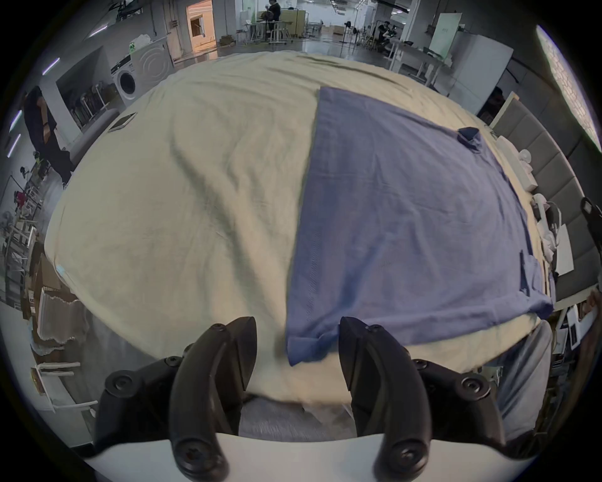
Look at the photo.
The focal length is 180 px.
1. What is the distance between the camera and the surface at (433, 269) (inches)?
7 in
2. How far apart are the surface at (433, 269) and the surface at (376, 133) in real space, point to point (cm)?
23 cm
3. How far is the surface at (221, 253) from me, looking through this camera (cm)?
16 cm
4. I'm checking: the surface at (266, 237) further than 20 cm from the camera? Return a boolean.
false
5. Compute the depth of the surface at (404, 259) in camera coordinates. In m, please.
0.17 m
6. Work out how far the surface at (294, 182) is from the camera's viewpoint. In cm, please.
19 cm
